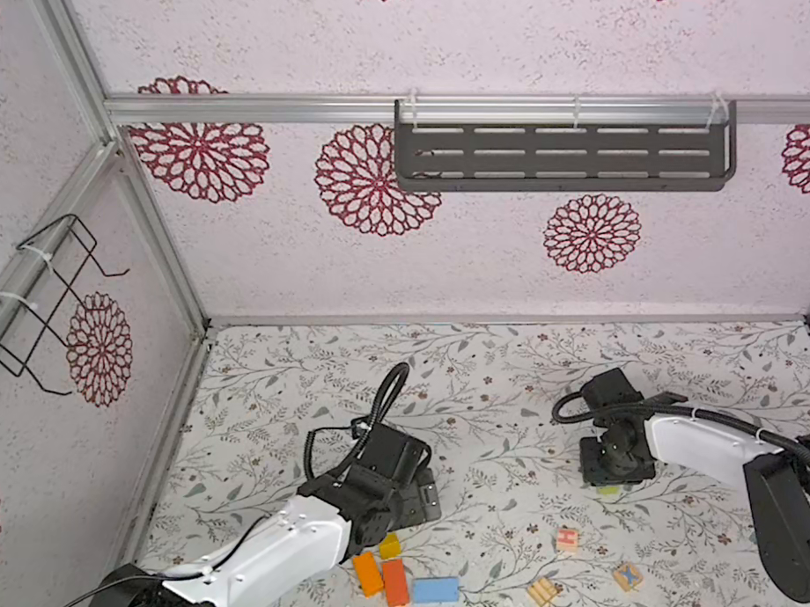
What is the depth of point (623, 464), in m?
0.846
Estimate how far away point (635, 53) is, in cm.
90.6
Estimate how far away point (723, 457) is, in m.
0.629
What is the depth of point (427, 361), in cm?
118.3
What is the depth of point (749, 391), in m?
1.141
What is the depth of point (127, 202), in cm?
103.5
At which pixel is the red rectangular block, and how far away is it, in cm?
(393, 572), 92.1 cm
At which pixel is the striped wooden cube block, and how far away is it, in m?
(542, 590), 0.894 m
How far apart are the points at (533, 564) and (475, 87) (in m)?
0.691
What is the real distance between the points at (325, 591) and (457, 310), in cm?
58.9
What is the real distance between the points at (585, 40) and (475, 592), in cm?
77.3
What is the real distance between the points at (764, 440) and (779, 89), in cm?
62.1
